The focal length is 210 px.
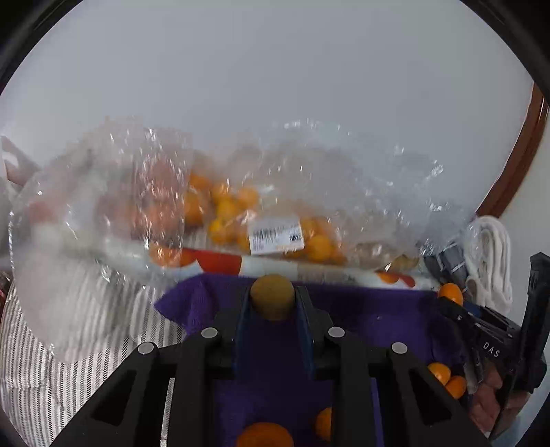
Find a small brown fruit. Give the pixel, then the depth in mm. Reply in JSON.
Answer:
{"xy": [272, 296], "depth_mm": 111}

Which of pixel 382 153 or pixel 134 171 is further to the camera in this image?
pixel 382 153

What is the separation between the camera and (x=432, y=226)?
0.235 meters

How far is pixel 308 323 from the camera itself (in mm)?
85

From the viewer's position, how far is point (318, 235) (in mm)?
234

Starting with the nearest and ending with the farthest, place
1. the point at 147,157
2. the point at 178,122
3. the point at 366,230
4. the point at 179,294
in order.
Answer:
the point at 179,294, the point at 147,157, the point at 178,122, the point at 366,230

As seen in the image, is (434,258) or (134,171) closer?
(134,171)

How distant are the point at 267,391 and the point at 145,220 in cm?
17.3

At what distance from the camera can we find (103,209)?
14.4 centimetres

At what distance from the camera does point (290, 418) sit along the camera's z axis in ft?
0.403

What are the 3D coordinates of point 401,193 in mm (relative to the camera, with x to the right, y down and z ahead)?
(178, -61, 246)

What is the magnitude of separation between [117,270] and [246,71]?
23.9cm

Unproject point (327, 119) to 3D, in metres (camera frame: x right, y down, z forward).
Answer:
(0.068, -0.145, 0.222)

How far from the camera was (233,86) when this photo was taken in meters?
0.188

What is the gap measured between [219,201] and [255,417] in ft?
0.675

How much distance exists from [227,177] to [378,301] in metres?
0.217

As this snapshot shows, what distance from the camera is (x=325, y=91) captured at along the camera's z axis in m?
0.201

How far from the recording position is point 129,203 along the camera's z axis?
154 millimetres
